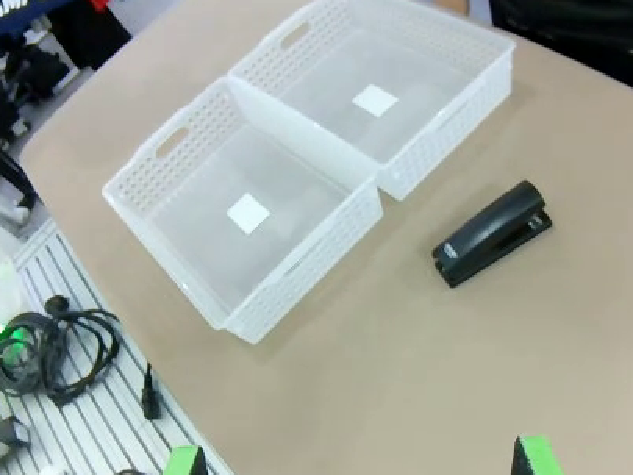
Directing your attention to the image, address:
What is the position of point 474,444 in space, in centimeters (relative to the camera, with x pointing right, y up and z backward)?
(13.1, -17.2, -43.9)

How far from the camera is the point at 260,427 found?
518 millimetres

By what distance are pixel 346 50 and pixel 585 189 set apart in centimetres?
38.5

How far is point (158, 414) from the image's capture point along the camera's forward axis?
2.366 feet

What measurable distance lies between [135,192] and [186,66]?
29.1 centimetres

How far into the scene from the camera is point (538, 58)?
2.086 feet

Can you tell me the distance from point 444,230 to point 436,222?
0.013m

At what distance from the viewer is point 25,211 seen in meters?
2.389

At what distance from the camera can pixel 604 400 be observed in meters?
0.417

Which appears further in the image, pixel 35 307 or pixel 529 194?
pixel 35 307

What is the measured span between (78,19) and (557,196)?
1.861 m

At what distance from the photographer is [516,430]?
0.432 metres

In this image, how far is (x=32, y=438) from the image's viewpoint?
2.575 feet

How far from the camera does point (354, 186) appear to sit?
606mm

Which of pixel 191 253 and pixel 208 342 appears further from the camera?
pixel 191 253

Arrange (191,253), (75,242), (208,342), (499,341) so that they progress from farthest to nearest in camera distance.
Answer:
(75,242), (191,253), (208,342), (499,341)

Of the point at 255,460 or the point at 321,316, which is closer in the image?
the point at 255,460

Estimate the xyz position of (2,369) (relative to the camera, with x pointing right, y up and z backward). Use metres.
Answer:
(-0.523, -0.205, -0.823)

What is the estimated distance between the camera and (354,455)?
47.2 centimetres

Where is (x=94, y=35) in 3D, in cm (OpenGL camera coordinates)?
(-82.2, 75.9, -191.3)

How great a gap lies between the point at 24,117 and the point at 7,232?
43.27 inches

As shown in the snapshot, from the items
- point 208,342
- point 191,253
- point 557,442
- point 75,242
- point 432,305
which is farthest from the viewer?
point 75,242

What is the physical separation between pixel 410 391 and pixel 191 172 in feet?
1.350
